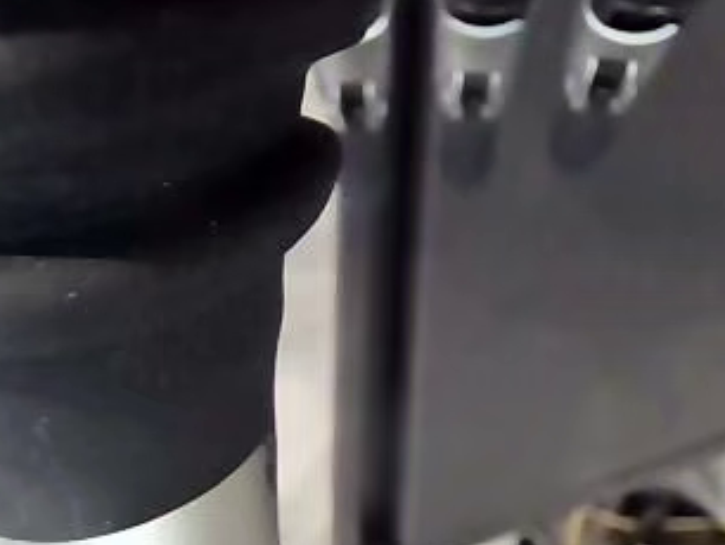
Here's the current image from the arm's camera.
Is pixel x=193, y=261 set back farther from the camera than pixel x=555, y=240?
no
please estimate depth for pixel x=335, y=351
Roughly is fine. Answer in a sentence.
Measured from the camera, pixel x=335, y=351 is 34 centimetres away.
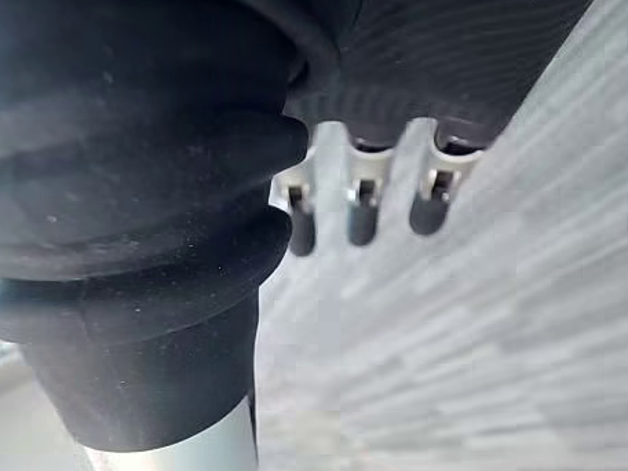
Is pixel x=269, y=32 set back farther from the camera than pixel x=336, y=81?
no
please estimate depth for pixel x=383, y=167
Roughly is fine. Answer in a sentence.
Measured from the camera, pixel x=383, y=167 is 16 centimetres away.
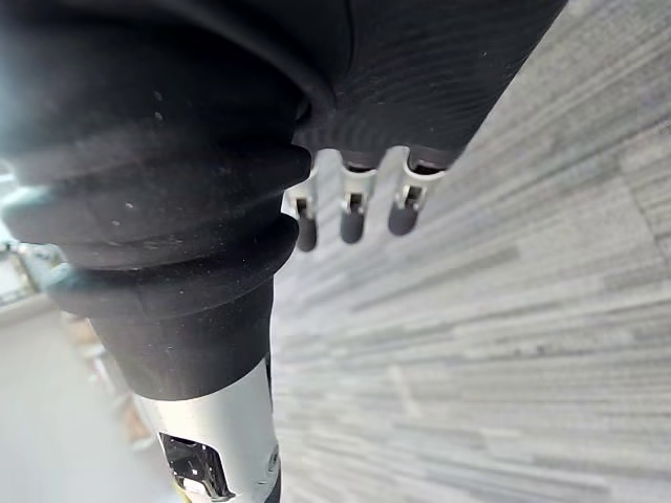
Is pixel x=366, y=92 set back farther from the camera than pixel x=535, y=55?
no
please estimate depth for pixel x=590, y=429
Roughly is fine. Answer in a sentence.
Measured from the camera, pixel x=590, y=429 is 54 centimetres away.
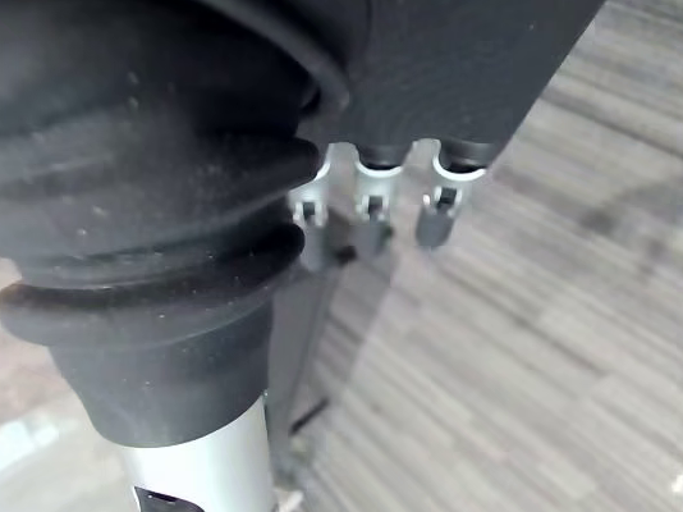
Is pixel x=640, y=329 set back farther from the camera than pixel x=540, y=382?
no
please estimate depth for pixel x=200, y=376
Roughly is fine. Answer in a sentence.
Measured from the camera, pixel x=200, y=376 is 6 centimetres away.
